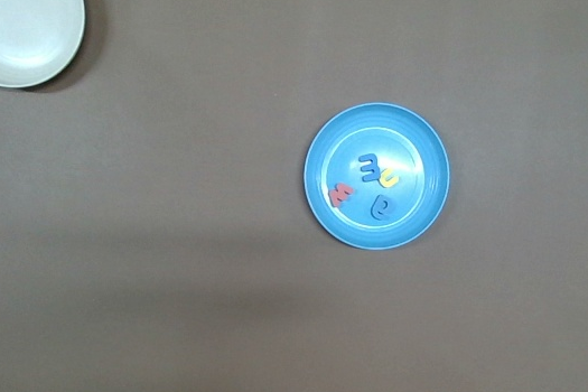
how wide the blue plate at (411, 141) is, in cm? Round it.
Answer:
20 centimeters
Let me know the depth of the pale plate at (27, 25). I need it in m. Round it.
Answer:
0.58 meters
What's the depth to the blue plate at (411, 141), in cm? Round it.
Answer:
60 centimeters
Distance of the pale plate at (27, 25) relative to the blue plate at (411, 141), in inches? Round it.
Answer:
21 inches
